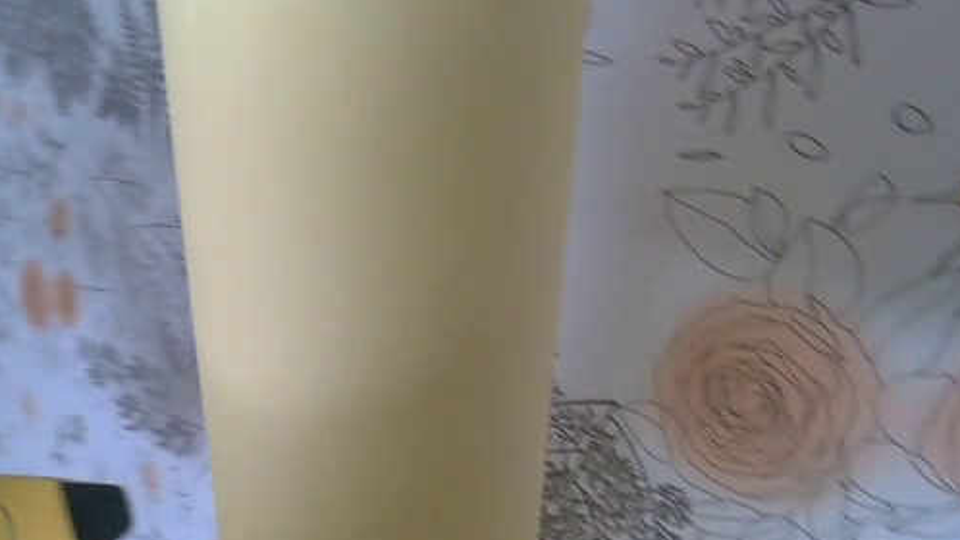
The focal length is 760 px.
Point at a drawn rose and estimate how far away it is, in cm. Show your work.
Position in the image: (766, 388)
Edge pixels: (751, 496), (776, 305)
Size in the image = sqrt((776 - 751)^2 + (496 - 305)^2) = 193 px
Actual size: about 3.8 cm
Depth = focal length * actual size / size in the image = 760 * 3.8 / 193 = 15.0 cm
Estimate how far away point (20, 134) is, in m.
0.38
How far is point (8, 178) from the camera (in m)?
0.40
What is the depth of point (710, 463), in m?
0.15
